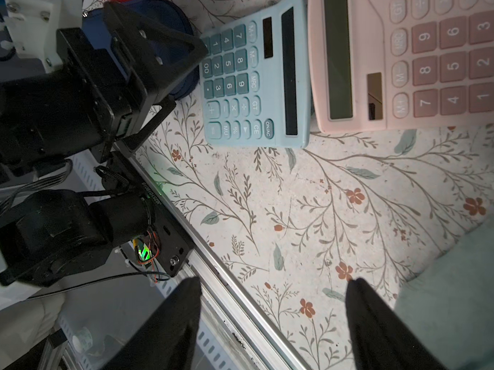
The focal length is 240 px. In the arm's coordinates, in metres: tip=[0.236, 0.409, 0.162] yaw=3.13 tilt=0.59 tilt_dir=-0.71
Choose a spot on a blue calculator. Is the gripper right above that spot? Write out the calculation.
Blue calculator: pixel (256, 70)
Spot straight below the gripper: (350, 195)
Offset right in the image ≈ -0.087 m
Offset up in the image ≈ 0.110 m
Image right, in the arm's axes = (cos(yaw), sin(yaw)) = (cos(3.13), sin(3.13)) = (-1.000, 0.012)
Image up, in the arm's axes = (-sin(yaw), cos(yaw)) = (-0.012, -1.000)
Move = offset right × image right + offset up × image up = -0.087 × (-1.000, 0.012) + 0.110 × (-0.012, -1.000) = (0.086, -0.111) m
Target = tip + move = (0.236, 0.409) + (0.086, -0.111) = (0.322, 0.298) m
Distance to move = √(0.086² + (-0.111)²) = 0.140 m
Lined up (within 0.02 m)? 0.140 ≥ 0.02, so no
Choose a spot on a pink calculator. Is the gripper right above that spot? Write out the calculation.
Pink calculator: pixel (427, 41)
Spot straight below the gripper: (350, 195)
Offset right in the image ≈ 0.054 m
Offset up in the image ≈ 0.117 m
Image right, in the arm's axes = (cos(yaw), sin(yaw)) = (cos(3.13), sin(3.13)) = (-1.000, 0.012)
Image up, in the arm's axes = (-sin(yaw), cos(yaw)) = (-0.012, -1.000)
Move = offset right × image right + offset up × image up = 0.054 × (-1.000, 0.012) + 0.117 × (-0.012, -1.000) = (-0.055, -0.116) m
Target = tip + move = (0.236, 0.409) + (-0.055, -0.116) = (0.181, 0.293) m
Distance to move = √((-0.055)² + (-0.116)²) = 0.128 m
Lined up (within 0.02 m)? 0.128 ≥ 0.02, so no
